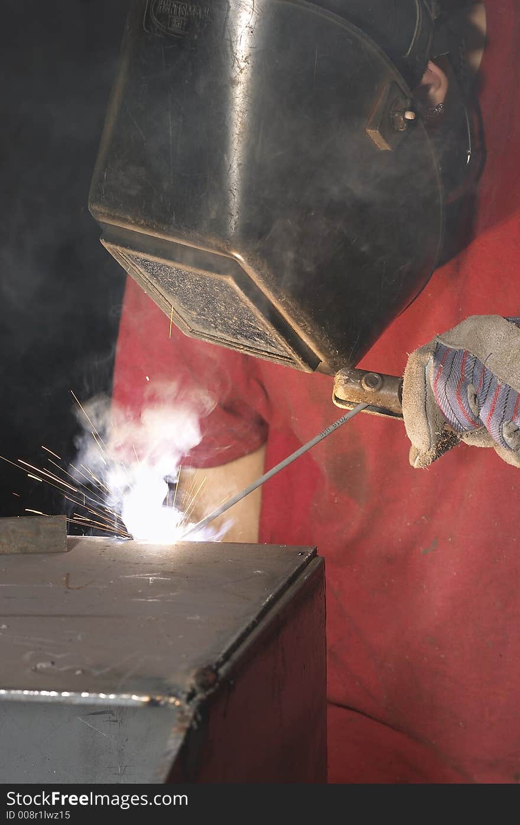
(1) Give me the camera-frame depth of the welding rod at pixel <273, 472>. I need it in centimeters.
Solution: 114.5 centimeters
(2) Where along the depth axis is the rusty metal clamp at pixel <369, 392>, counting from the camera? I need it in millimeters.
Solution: 1050 millimeters
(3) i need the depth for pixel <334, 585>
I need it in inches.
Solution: 51.9 inches
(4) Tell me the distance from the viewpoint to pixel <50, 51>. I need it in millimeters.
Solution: 1391 millimeters
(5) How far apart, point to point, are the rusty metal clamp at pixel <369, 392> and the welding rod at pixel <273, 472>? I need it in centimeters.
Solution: 14.8 centimeters
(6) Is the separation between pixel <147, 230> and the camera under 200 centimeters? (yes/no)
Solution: yes
